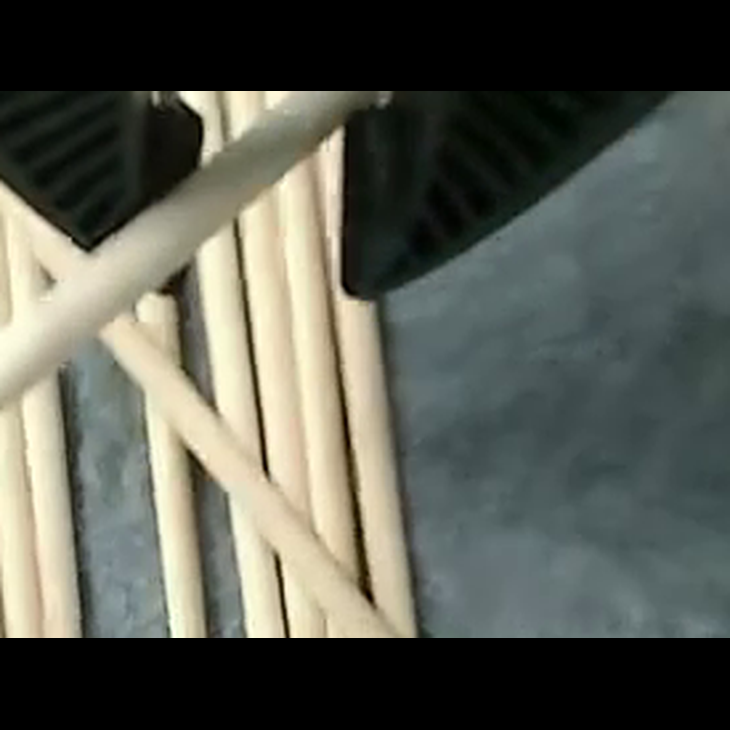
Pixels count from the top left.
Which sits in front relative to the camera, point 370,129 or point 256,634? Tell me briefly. Looks like point 370,129.
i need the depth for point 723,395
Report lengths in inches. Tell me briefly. Maybe 6.8 inches.
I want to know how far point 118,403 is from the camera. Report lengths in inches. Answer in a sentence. I'd say 6.8 inches.
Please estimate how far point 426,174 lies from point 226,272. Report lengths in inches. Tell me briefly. Just about 2.6 inches.
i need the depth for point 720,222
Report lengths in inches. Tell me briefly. Roughly 6.7 inches.
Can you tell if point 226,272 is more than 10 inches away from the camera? nope
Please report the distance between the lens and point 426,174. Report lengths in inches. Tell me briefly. About 4.3 inches.
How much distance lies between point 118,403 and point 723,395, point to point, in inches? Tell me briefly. Approximately 3.4 inches.
